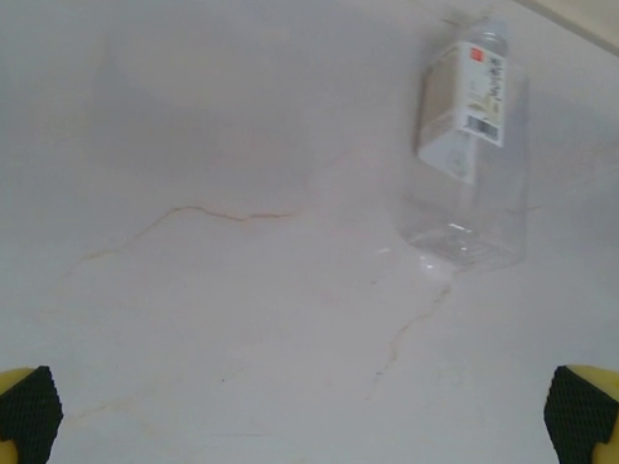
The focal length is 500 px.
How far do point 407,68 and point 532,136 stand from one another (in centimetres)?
13.4

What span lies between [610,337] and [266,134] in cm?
32.0

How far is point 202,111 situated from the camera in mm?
291

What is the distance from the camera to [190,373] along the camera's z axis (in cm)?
25.1

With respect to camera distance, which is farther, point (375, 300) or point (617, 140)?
point (617, 140)

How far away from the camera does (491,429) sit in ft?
1.077

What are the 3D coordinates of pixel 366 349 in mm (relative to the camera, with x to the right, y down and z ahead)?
(34, 70, 301)

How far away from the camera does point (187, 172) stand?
27.7 cm

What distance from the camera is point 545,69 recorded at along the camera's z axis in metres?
0.468

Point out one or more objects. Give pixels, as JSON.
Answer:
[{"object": "clear bottle", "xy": [469, 145]}]

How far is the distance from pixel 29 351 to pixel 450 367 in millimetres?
244

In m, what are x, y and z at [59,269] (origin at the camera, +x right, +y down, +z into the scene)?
(-0.120, 0.018, 0.234)

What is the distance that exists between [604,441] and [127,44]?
0.947ft

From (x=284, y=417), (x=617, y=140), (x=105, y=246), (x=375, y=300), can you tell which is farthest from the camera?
(x=617, y=140)

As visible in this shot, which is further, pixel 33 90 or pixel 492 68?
pixel 492 68

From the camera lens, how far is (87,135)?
0.256 m

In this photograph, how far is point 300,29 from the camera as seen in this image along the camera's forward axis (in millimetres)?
343

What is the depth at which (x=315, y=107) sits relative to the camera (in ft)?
1.086
